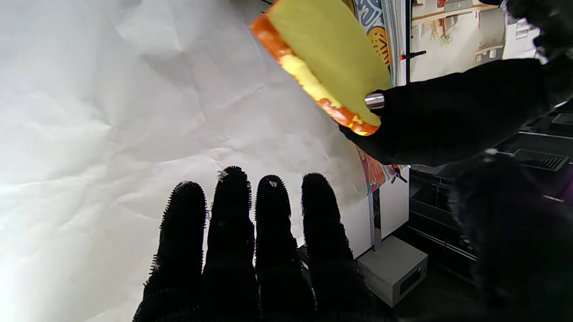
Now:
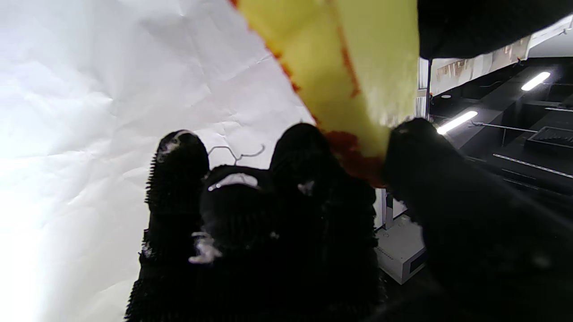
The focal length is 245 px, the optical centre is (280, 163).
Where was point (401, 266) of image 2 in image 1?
[391, 288]
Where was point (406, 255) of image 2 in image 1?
[396, 276]
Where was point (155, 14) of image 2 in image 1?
[155, 49]
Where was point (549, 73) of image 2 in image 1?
hidden
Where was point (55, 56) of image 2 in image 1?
[59, 87]
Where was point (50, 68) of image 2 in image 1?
[54, 98]
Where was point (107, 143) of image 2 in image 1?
[103, 168]
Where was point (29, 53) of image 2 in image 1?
[35, 85]
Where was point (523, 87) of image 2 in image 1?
hidden
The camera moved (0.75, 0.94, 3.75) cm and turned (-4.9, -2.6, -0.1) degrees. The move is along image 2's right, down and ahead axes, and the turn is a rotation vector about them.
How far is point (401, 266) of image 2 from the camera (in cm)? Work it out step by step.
Match in image 1: (391, 288)
Lens distortion: small
With the camera's turn undone = (391, 288) rotated by (4.9, 2.6, 0.1) degrees = (400, 265)
Disparity in x = 400 - 401 = -1 px, too small to triangulate
Depth ~ 219.1 cm
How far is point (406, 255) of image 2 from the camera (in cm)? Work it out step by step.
Match in image 1: (396, 276)
Lens distortion: small
With the camera's turn undone = (396, 276) rotated by (4.9, 2.6, 0.1) degrees = (405, 254)
Disparity in x = 405 - 406 = -1 px, too small to triangulate
Depth ~ 221.0 cm
